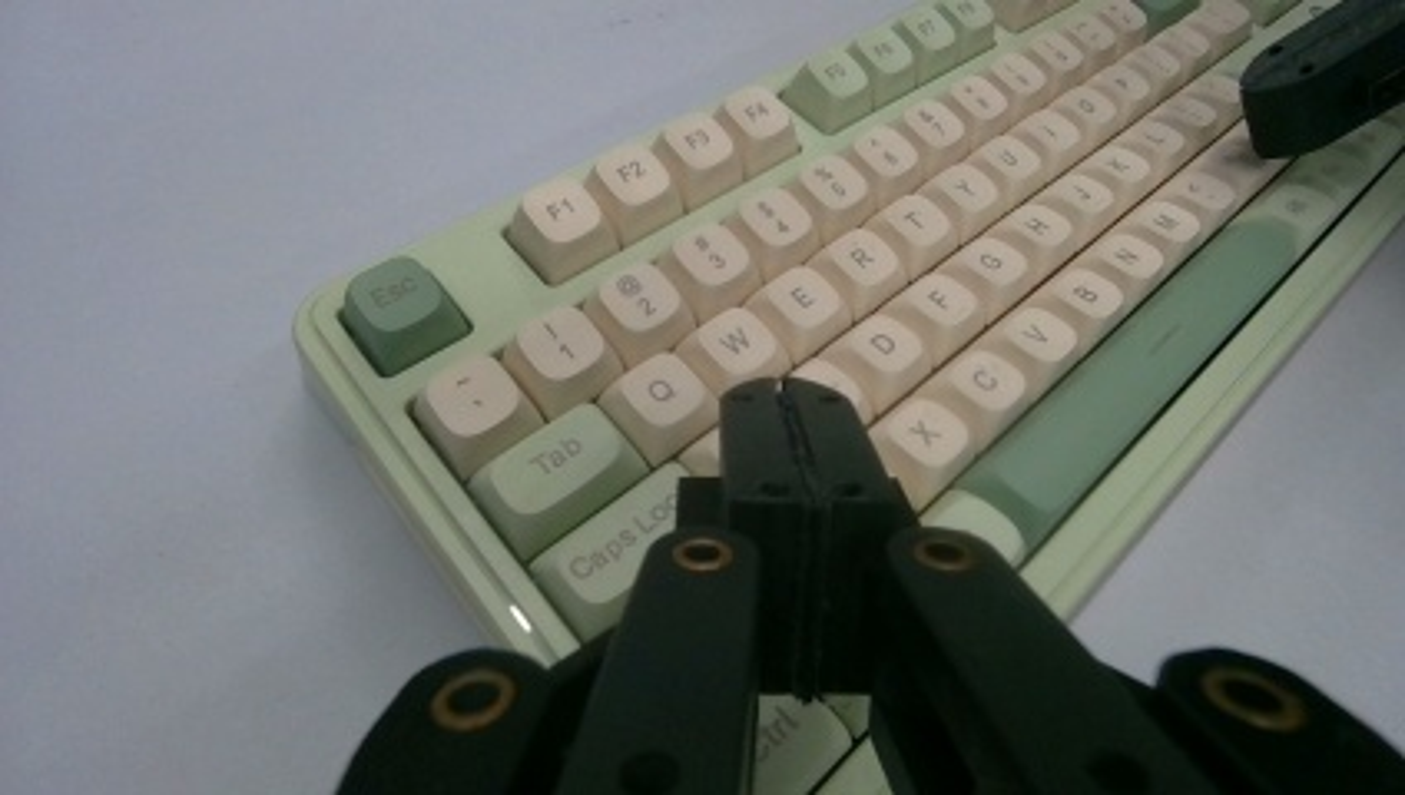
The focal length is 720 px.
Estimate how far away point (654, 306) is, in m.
0.144
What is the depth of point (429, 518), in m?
0.124
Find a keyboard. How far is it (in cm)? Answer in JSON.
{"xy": [969, 223], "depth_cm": 17.1}
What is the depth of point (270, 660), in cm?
13.4
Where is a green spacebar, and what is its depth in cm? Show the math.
Location: (1052, 455)
Edge pixels: (1105, 341), (1166, 402)
Apparent size = sqrt((1166 - 1105)**2 + (402 - 341)**2) = 86 px
True size ~ 1.7 cm
Distance from the camera = focal length * true size / apparent size = 720 * 1.7 / 86 = 14.2 cm
